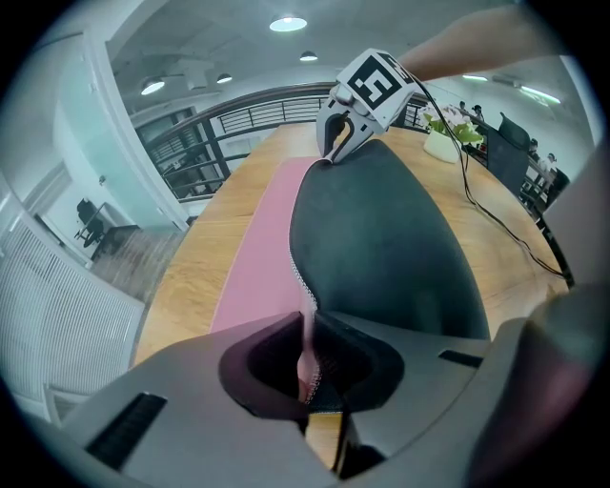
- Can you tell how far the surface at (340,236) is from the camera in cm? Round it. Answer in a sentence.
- It's 14 centimetres away.
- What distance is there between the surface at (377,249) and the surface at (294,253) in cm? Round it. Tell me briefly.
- About 8 centimetres, straight-line.
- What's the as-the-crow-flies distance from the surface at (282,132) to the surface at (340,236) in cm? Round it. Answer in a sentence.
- It's about 64 centimetres.
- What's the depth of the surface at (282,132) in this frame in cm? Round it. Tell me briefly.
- Maybe 54 centimetres.
